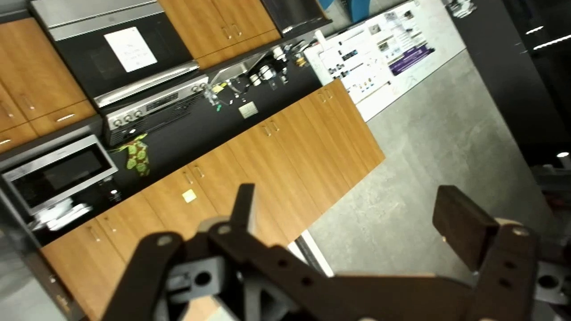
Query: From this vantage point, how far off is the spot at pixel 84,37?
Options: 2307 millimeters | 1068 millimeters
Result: 2307 millimeters
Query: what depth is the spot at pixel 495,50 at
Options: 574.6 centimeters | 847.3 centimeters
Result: 574.6 centimeters
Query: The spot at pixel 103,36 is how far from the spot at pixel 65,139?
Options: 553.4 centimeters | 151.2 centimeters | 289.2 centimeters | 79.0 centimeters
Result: 79.0 centimeters
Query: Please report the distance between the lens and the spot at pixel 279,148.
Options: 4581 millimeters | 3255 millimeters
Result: 3255 millimeters
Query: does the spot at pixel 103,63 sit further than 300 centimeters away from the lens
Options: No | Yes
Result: No
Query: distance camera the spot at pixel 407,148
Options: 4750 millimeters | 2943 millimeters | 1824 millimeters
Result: 4750 millimeters
